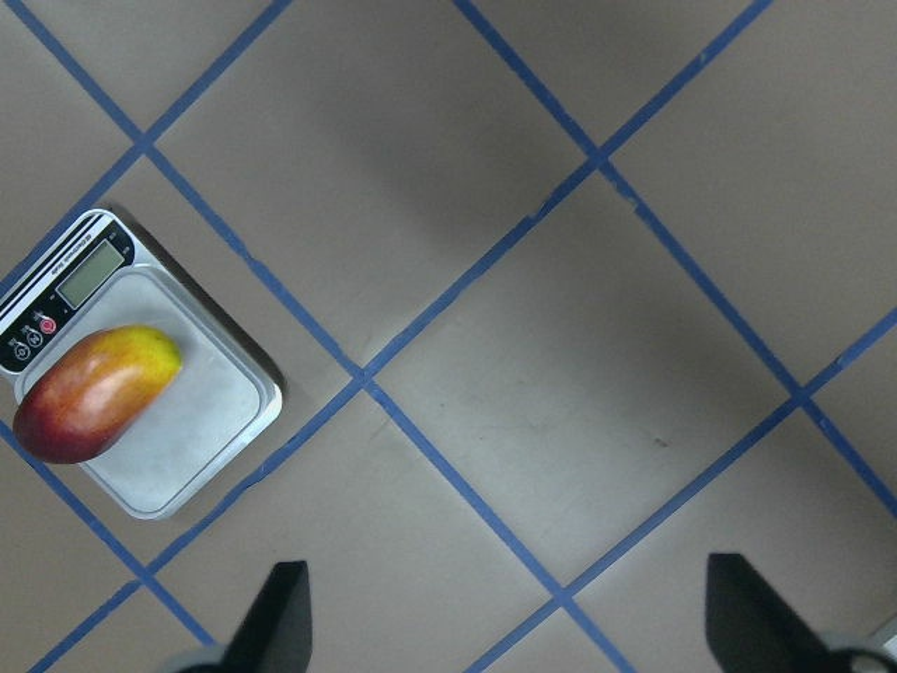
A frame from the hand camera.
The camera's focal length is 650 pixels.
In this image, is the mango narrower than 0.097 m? yep
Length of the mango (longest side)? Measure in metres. 0.114 m.
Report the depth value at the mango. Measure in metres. It's 0.418 m away.
